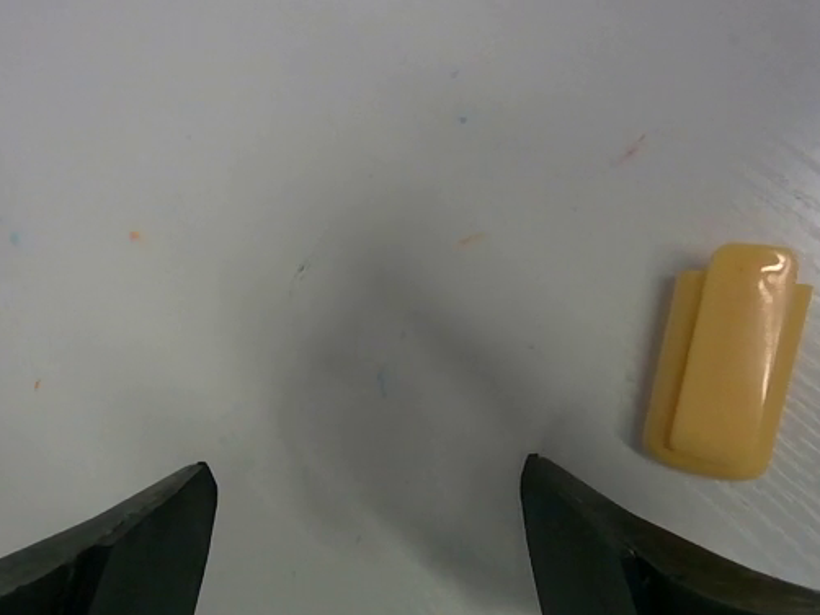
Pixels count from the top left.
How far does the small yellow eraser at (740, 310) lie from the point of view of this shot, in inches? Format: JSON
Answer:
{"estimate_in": 4.8}
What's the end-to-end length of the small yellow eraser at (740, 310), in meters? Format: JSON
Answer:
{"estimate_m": 0.046}
